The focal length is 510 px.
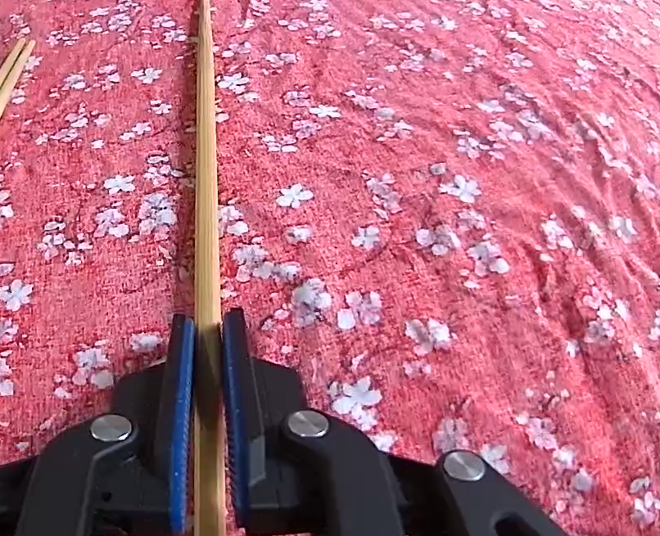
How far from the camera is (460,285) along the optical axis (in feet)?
0.47

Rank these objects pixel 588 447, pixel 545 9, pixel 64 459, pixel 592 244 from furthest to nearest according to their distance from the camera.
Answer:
pixel 545 9 > pixel 592 244 > pixel 588 447 > pixel 64 459

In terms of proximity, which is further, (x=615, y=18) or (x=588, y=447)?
(x=615, y=18)

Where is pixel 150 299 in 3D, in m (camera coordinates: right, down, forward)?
(-0.050, 0.009, 0.136)

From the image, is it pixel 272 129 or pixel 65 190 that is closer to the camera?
pixel 65 190

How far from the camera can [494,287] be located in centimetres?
14.4

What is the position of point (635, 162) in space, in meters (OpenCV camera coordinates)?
(0.129, -0.037, 0.178)

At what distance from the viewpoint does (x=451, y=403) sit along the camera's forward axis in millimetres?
125

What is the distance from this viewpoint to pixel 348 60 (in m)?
0.20

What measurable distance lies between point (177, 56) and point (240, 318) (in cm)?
14.1

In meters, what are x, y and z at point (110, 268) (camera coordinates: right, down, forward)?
(-0.064, 0.001, 0.140)

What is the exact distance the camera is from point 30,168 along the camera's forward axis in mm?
160

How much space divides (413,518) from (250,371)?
0.141 ft

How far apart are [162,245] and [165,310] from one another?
2.3 centimetres

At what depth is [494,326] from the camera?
0.14m

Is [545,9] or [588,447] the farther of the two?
[545,9]

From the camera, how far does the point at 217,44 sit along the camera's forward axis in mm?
206

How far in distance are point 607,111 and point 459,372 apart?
5.70 inches

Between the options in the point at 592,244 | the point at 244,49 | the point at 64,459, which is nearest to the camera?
the point at 64,459

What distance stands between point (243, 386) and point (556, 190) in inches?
5.13

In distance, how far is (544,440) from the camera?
0.394 feet

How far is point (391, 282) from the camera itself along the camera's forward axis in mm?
144

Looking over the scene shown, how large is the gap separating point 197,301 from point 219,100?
0.09 m
